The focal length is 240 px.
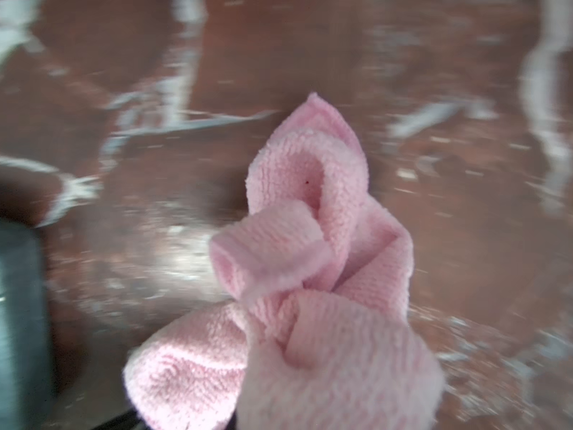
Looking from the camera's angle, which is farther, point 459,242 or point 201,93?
point 459,242

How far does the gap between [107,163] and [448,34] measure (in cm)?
17.6

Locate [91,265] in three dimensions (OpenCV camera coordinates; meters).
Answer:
(-0.122, 0.029, 0.152)

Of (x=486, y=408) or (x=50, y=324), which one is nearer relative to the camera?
(x=50, y=324)

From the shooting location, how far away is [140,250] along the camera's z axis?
0.486 feet

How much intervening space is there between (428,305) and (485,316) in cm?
4.4

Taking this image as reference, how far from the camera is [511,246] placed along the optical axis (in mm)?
148

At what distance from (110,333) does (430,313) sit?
22.6 cm

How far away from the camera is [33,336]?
0.507 feet

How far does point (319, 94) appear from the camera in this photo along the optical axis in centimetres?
11.6

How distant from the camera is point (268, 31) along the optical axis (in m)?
0.11

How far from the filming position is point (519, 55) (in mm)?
110

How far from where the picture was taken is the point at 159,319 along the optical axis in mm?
169

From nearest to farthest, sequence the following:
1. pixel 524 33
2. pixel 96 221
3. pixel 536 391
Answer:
1. pixel 524 33
2. pixel 96 221
3. pixel 536 391

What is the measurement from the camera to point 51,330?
6.79 inches

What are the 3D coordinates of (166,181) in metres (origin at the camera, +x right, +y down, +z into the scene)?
(-0.066, -0.017, 0.132)

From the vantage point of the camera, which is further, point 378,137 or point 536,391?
point 536,391

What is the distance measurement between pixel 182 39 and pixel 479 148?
0.15 metres

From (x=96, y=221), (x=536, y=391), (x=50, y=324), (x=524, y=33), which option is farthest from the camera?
(x=536, y=391)

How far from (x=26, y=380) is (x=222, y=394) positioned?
0.513 ft

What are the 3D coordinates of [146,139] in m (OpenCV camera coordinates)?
(-0.072, -0.036, 0.124)

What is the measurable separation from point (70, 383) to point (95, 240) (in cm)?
13.3

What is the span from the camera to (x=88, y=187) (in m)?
0.13
